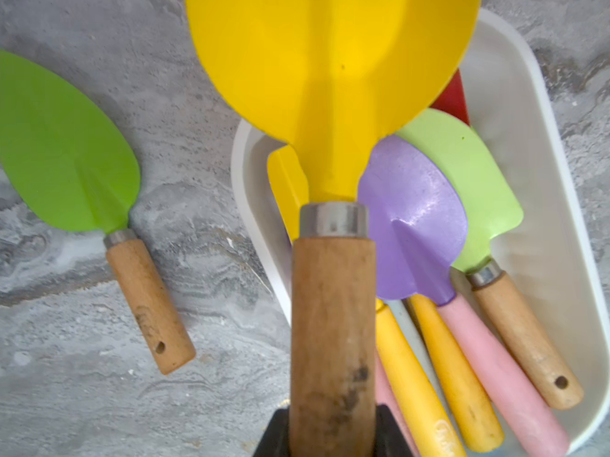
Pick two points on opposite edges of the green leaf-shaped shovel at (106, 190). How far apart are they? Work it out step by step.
Physical size ≈ 6.1 cm
Opposite edges: (59, 228), (138, 165)
Apparent size = √((138 − 59)² + (228 − 165)²) = 101 px
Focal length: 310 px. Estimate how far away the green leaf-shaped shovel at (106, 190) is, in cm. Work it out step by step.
Depth = focal length × physical size / apparent size = 310 × 6.1 / 101 = 18.7 cm
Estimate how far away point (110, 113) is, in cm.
19.4
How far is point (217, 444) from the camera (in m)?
0.23
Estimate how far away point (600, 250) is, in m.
0.24
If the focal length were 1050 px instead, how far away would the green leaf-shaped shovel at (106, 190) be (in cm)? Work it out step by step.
Depth = focal length × physical size / apparent size = 1050 × 6.1 / 101 = 63.4 cm
